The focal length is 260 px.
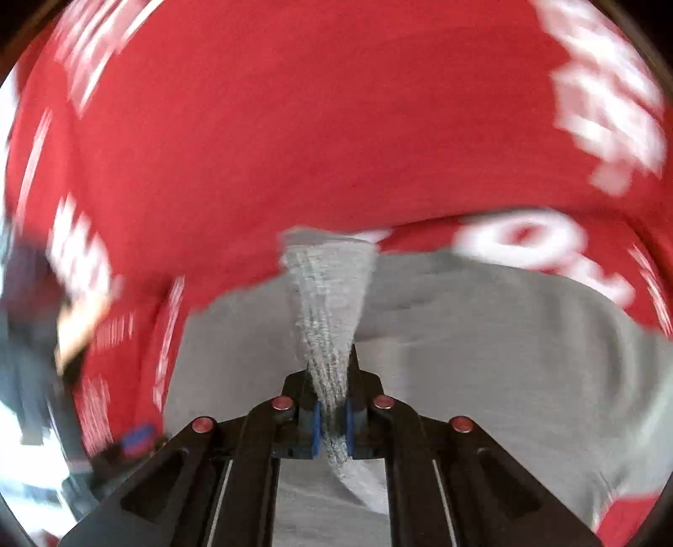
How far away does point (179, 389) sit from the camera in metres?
0.257

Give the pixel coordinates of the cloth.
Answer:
(484, 337)

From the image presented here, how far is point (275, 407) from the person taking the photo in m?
0.079

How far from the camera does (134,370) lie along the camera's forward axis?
1.184 ft

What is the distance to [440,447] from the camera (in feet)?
0.204

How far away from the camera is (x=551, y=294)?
15.7 centimetres

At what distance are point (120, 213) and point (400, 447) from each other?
422 millimetres

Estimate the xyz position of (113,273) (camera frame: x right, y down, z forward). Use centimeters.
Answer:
(-48.9, -3.1, 43.5)

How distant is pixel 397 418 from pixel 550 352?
0.525ft

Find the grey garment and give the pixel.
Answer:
(332, 295)

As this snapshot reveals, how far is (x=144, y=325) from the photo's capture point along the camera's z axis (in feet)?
1.334

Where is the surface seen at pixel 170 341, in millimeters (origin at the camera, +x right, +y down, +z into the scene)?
(-239, 81, 328)

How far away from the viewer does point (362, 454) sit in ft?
0.230

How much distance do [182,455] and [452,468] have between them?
0.250 ft

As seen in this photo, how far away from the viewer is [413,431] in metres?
0.064
